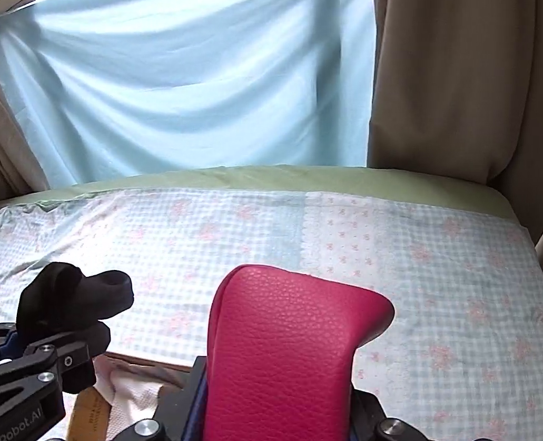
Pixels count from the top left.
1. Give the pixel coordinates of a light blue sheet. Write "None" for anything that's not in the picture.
(187,72)
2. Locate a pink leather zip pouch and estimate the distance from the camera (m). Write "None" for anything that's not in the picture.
(292,398), 0.081 m
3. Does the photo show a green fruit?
No
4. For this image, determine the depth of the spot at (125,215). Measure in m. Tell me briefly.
0.744 m or so.
